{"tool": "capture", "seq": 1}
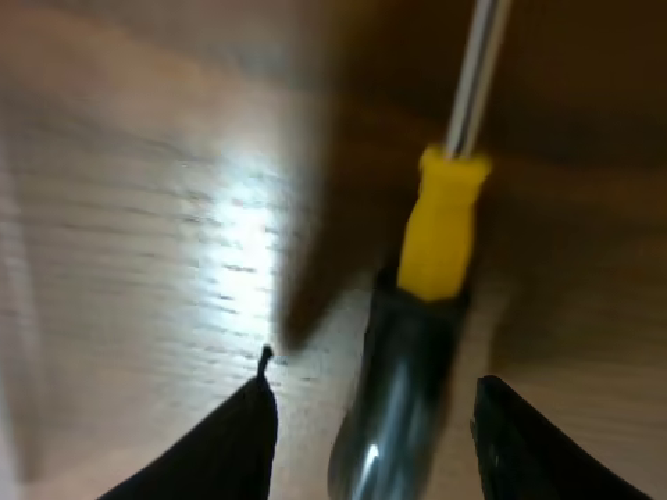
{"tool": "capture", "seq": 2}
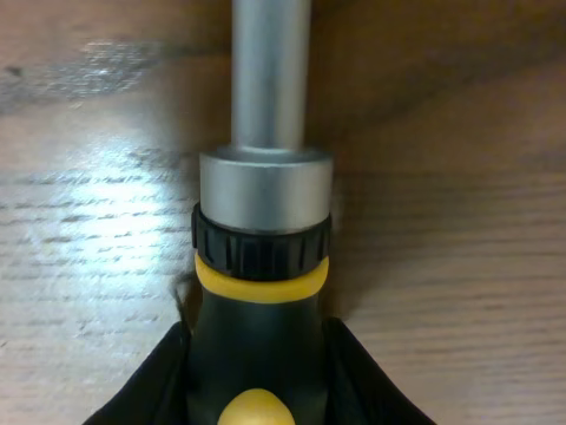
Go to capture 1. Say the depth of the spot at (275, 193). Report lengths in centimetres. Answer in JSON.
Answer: {"answer_cm": 8.7}
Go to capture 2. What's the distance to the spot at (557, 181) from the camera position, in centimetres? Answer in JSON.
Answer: {"answer_cm": 8.3}
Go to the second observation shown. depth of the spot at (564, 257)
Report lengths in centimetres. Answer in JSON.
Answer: {"answer_cm": 9.2}
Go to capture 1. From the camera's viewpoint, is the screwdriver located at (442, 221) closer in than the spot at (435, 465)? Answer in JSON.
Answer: {"answer": true}
